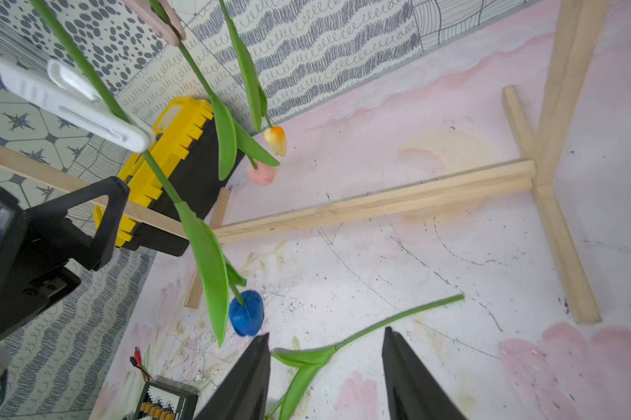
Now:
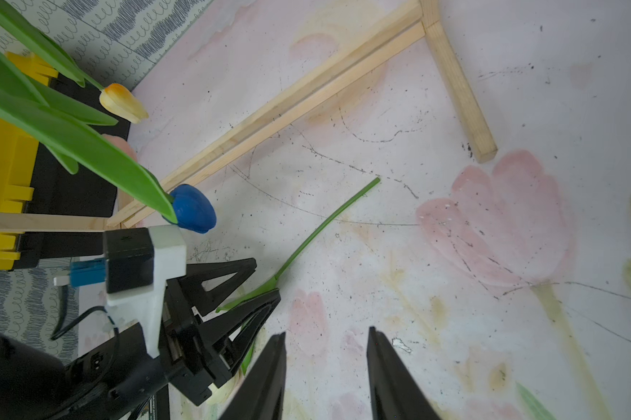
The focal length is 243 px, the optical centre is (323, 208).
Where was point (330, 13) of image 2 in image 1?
[440, 138]
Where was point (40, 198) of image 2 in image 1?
[162, 200]
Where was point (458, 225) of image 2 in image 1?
[545, 378]
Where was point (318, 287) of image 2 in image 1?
[377, 377]
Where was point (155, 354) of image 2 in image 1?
hidden
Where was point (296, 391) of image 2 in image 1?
out of view
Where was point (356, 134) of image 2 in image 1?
[446, 246]
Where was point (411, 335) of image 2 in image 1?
out of view
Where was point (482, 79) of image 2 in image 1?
[587, 245]
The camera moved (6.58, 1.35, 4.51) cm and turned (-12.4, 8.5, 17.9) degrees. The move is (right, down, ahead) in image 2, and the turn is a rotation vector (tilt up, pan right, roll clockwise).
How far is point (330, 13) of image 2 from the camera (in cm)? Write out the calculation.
In image 1: (440, 138)
Lens distortion: small, but non-square pixels can throw off triangulation
Estimated depth ~ 30.9 cm
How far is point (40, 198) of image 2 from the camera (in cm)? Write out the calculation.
In image 1: (162, 200)
Lens distortion: small
Without the rotation = (162, 200) rotated by (12.4, -8.5, -17.9) degrees = (100, 206)
Shift in x = 100 - 40 = 60 px
Pixels from centre = 100 - 323 = -223 px
Depth = (focal length * move right - pixels from centre * move ahead) / shift = (243 * 6.58 - (-223) * 4.51) / 60 = (1598.94 - (-1005.73)) / 60 = 2604.67 / 60 = 43.4 cm
